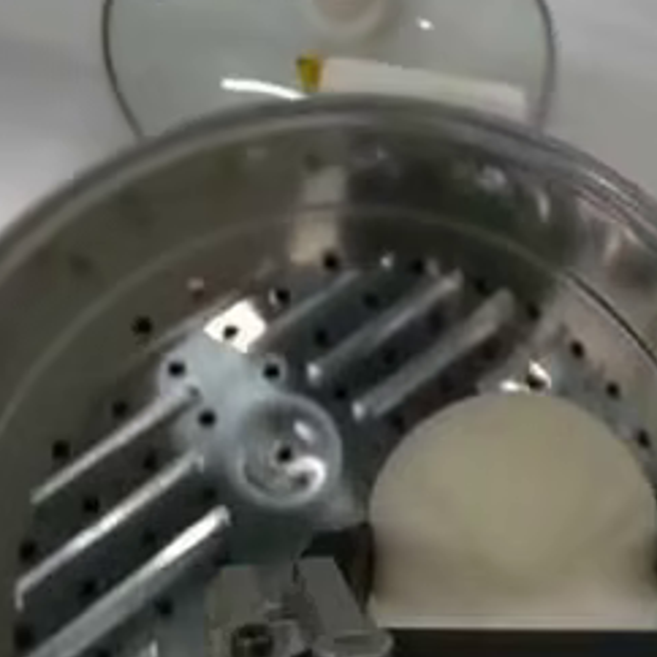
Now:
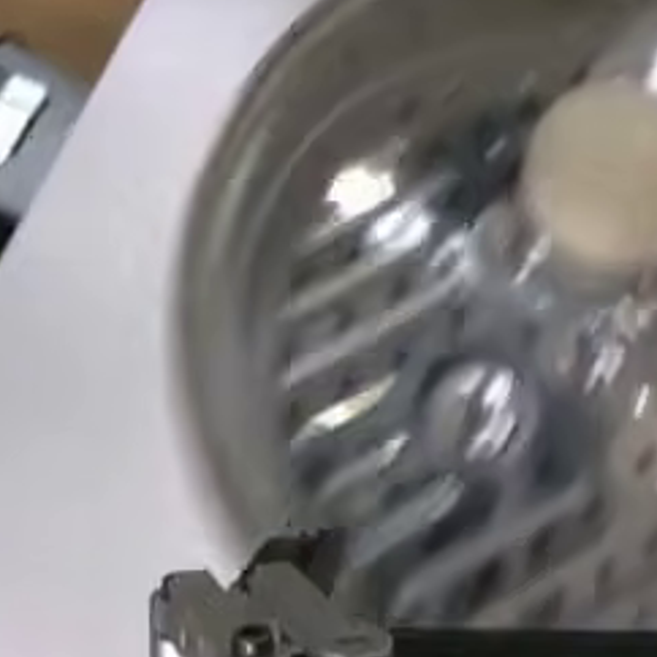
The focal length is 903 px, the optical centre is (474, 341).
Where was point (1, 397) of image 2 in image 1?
out of view
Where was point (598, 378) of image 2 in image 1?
hidden
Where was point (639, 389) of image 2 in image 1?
hidden
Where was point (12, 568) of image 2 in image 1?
out of view
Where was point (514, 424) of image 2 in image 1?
out of view
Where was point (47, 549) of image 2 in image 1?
out of view
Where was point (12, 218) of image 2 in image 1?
out of view
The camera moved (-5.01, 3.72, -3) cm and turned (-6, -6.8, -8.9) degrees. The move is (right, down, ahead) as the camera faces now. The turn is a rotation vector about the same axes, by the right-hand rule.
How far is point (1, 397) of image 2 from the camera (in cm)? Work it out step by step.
Match in image 1: out of view, so can't triangulate
Depth ≈ 48.1 cm
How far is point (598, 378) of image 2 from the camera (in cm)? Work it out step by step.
Match in image 1: hidden, so can't triangulate
Depth ≈ 36.5 cm
